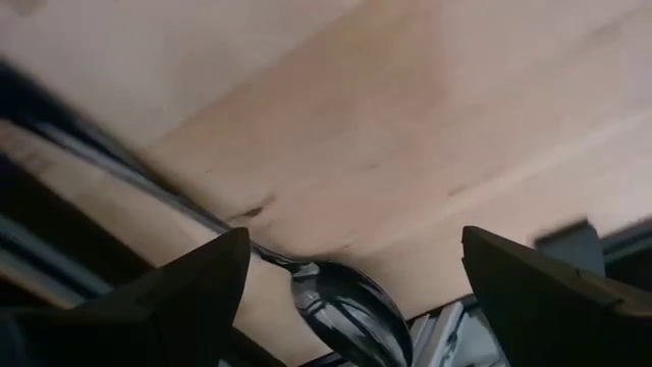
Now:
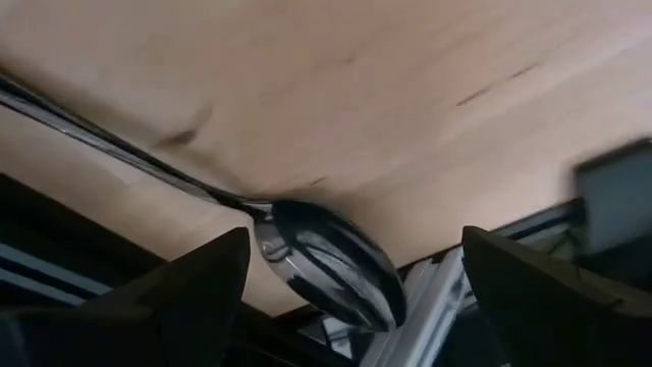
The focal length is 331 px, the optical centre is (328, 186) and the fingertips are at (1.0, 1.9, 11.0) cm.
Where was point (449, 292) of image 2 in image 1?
[446, 342]
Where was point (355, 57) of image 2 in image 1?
[377, 164]
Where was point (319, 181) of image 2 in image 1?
[345, 247]
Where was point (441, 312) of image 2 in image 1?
[440, 360]
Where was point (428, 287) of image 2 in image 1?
[428, 339]
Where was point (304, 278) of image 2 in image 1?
[333, 327]
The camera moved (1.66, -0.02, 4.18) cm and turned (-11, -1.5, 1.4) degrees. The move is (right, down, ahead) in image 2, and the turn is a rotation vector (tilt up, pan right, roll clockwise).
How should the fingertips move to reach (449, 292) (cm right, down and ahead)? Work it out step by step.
Same point in image 1: (446, 342)
Lens distortion: small
With the camera's turn undone = (446, 342) rotated by (11, 1.5, -1.4) degrees = (450, 268)
Disparity in y = 268 - 292 = -24 px
Pixels from centre = 268 - 186 = 82 px
Depth = (focal length · move down - pixels from centre · move ahead) / disparity = (331 · (-0.02) - 82 · 4.18) / (-24) = (-6.62 - 342.76) / (-24) = -349.38 / (-24) = 14.6 cm
Right of the camera = (x - centre x) · depth / focal length = (449 - 328) · 14.6 / 331 = 5.3 cm
Down from the camera = (y - centre y) · depth / focal length = (292 - 186) · 14.6 / 331 = 4.7 cm
From the fingertips = (right, down, depth) - fingertips = (5.3, 4.7, 14.6) - (1.0, 1.9, 11.0) = (4.3, 2.8, 3.6) cm
Is that point where the fingertips would close? no
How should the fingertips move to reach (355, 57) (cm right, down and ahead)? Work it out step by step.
Same point in image 1: (377, 164)
Lens distortion: small
With the camera's turn undone = (377, 164) rotated by (11, 1.5, -1.4) degrees = (386, 97)
Disparity in y = 97 - 57 = 40 px
Pixels from centre = 97 - 186 = -89 px
Depth = (focal length · move down - pixels from centre · move ahead) / disparity = (331 · (-0.02) - (-89) · 4.18) / 40 = (-6.62 - (-372.02)) / 40 = 365.4 / 40 = 9.1 cm
Right of the camera = (x - centre x) · depth / focal length = (355 - 328) · 9.1 / 331 = 0.7 cm
Down from the camera = (y - centre y) · depth / focal length = (57 - 186) · 9.1 / 331 = -3.5 cm
From the fingertips = (right, down, depth) - fingertips = (0.7, -3.5, 9.1) - (1.0, 1.9, 11.0) = (-0.3, -5.4, -1.9) cm
Is that point where the fingertips would close? no
